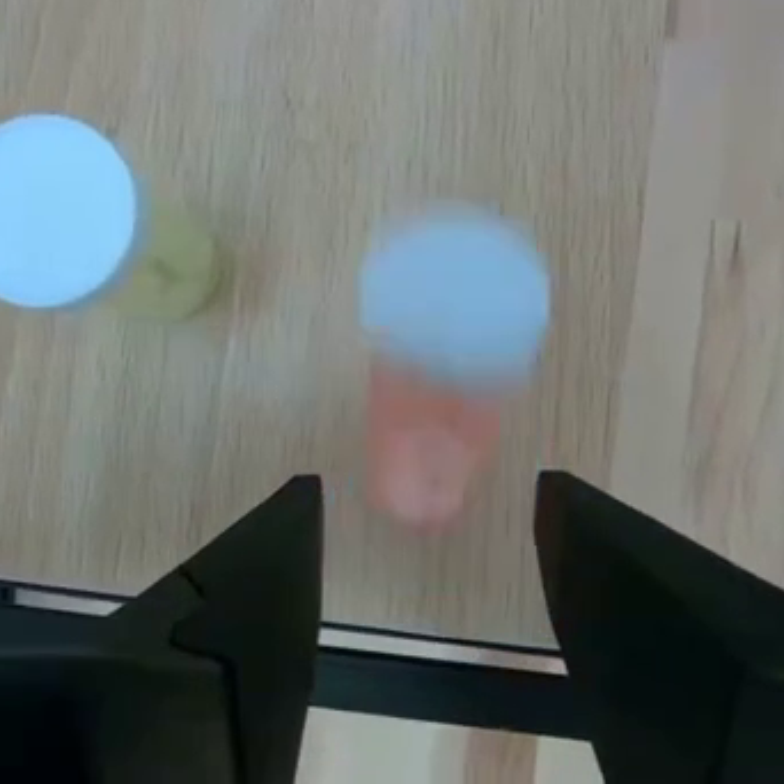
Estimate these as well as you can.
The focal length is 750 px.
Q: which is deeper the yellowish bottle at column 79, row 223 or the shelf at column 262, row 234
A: The shelf
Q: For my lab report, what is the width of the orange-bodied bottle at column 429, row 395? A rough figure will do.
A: 3cm
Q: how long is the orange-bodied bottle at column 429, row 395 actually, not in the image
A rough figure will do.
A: 7cm
